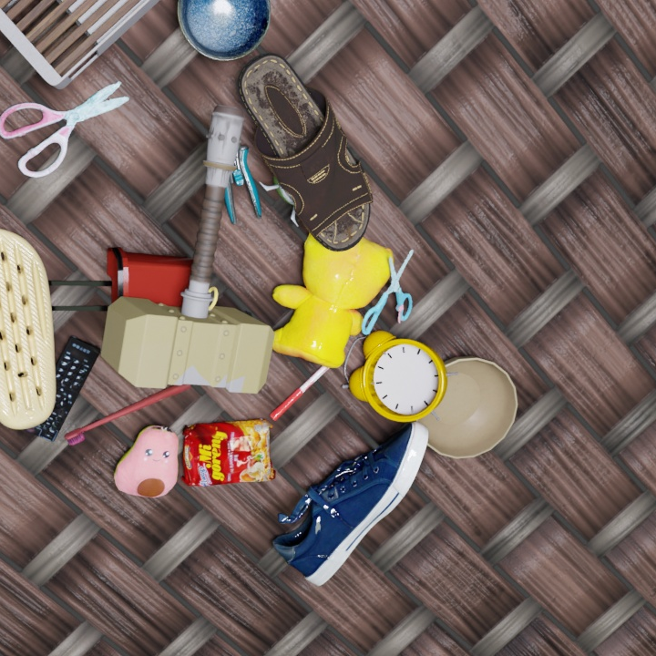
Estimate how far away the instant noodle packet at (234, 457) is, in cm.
119.5
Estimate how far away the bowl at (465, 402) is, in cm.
121.6
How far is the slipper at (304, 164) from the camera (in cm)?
104.4
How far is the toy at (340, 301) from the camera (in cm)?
113.2
